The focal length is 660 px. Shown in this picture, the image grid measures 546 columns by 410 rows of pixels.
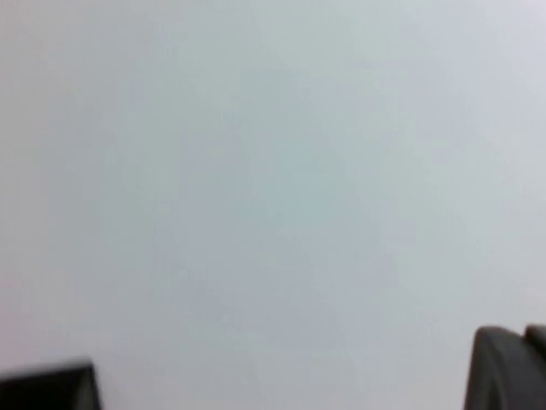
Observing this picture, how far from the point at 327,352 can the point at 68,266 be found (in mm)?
229

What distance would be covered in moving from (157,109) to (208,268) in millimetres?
137

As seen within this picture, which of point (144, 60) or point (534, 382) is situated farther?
point (144, 60)

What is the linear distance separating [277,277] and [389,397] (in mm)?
146

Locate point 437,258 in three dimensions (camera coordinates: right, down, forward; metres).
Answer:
(0.139, 0.045, 0.566)

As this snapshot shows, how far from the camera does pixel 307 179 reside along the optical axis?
54.5 centimetres

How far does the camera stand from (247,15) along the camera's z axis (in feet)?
1.72

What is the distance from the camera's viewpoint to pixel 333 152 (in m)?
0.54

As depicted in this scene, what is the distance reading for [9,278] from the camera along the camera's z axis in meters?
0.54

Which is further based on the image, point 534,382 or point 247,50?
point 247,50

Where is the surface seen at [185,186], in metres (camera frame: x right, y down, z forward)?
(-0.072, -0.015, 0.537)

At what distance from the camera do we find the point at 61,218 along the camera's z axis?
53.2 centimetres

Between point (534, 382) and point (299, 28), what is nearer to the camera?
point (534, 382)

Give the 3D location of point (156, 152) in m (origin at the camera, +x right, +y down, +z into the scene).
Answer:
(-0.094, -0.043, 0.532)

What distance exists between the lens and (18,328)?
0.54 metres

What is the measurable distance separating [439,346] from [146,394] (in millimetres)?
254

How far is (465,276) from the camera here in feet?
1.87

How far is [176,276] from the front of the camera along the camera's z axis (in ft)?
1.79

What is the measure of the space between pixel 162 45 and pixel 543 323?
0.40 metres

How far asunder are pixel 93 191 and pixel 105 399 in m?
0.18

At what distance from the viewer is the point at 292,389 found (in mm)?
574
